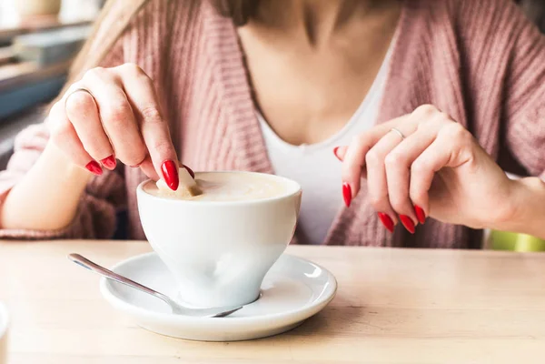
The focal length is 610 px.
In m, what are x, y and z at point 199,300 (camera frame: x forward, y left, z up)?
(0.54, 0.06, -0.10)

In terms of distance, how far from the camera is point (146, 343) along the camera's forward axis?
469 millimetres

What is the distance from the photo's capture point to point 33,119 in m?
1.36

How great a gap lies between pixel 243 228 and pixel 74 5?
152 centimetres

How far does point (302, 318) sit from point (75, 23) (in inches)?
58.6

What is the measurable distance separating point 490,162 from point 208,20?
0.58 metres

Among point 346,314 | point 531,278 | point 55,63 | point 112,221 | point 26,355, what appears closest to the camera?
point 26,355

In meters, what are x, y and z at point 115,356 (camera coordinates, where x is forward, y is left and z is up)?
(0.45, 0.11, -0.13)

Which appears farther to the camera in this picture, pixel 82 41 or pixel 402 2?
pixel 82 41

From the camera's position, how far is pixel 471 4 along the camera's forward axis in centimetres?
111

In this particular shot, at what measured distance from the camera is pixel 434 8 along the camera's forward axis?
112 cm

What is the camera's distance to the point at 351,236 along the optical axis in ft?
3.30

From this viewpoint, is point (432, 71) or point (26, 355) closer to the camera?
point (26, 355)

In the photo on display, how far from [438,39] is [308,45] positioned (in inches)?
9.2

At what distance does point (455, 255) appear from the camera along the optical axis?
2.49 feet

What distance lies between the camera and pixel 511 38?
3.49ft

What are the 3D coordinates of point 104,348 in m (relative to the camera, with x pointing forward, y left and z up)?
(0.46, 0.13, -0.13)

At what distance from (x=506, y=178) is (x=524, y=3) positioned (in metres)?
1.34

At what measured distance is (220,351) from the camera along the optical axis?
1.50ft

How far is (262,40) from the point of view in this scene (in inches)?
44.3

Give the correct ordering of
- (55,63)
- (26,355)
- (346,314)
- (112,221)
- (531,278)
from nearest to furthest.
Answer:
(26,355) → (346,314) → (531,278) → (112,221) → (55,63)

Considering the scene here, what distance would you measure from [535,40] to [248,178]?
722mm

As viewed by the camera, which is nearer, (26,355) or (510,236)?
(26,355)
